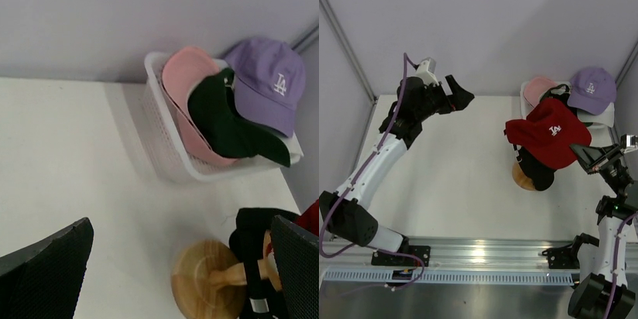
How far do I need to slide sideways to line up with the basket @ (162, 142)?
Left by 3.7 cm.

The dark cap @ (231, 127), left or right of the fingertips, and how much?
Right by 9.3 cm.

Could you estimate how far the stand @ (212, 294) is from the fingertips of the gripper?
40.1 cm.

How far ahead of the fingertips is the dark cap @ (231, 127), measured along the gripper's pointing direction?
36.5 cm.

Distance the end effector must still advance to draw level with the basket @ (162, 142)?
33.9 cm.

